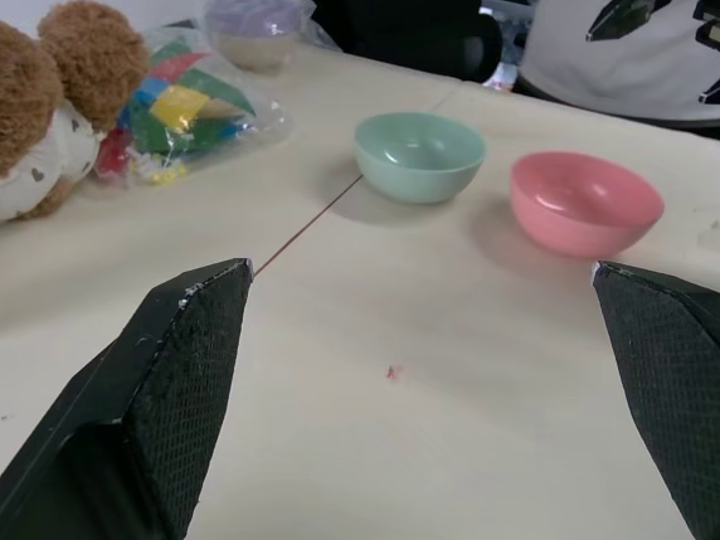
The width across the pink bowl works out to 4.9 in.
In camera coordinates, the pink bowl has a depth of 18.4 in.
